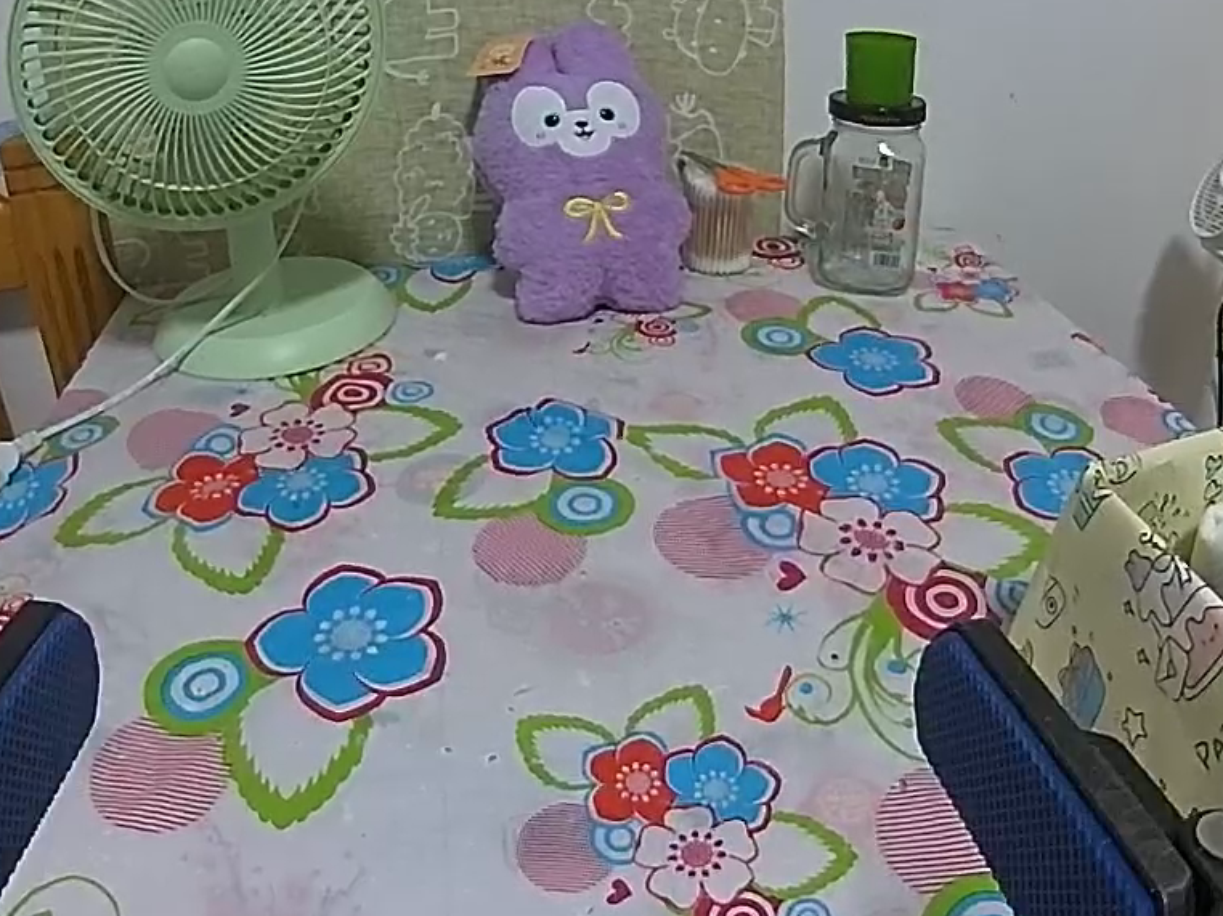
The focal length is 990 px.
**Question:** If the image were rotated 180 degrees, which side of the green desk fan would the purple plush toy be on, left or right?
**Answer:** left

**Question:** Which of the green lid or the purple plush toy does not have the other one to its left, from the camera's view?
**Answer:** the purple plush toy

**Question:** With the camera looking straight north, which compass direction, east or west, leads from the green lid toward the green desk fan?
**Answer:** west

